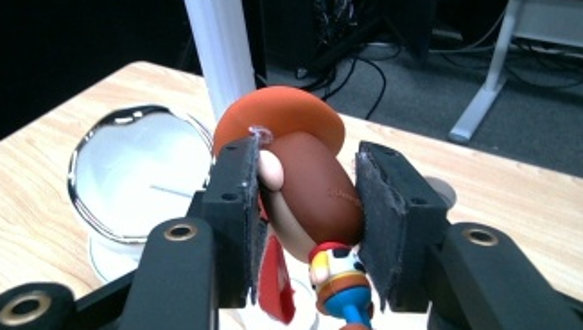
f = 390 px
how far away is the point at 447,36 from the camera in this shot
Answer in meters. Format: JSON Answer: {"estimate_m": 1.920}
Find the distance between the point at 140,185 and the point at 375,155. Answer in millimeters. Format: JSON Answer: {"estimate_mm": 320}
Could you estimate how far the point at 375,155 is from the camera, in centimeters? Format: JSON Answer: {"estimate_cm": 9.5}
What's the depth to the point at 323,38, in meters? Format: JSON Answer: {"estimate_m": 1.686}
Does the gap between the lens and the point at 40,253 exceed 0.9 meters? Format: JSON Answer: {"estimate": false}
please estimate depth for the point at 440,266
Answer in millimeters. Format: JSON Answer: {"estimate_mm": 73}
